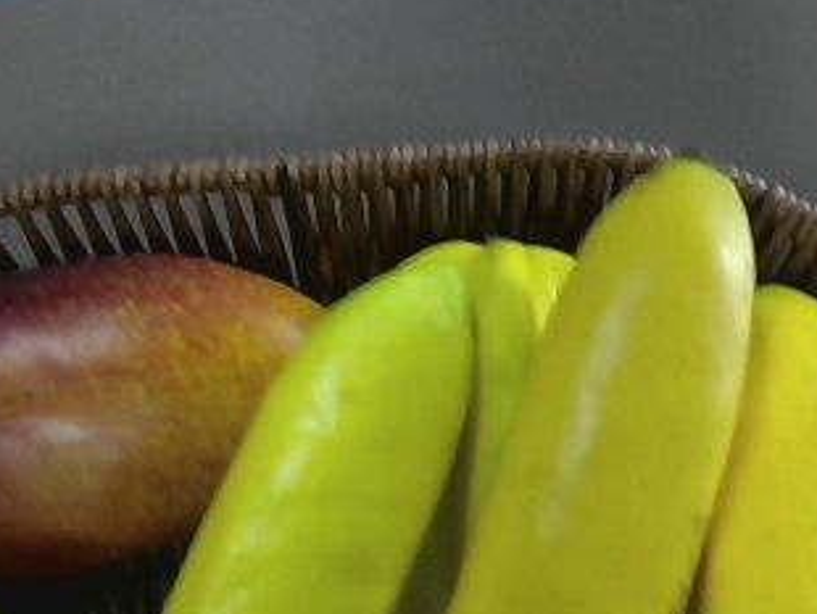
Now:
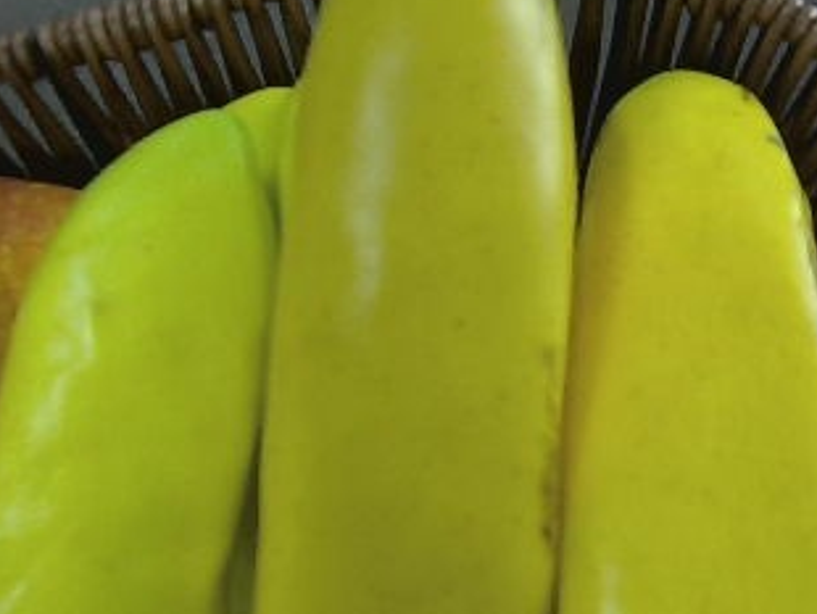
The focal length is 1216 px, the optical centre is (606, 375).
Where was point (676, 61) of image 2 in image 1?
[775, 273]
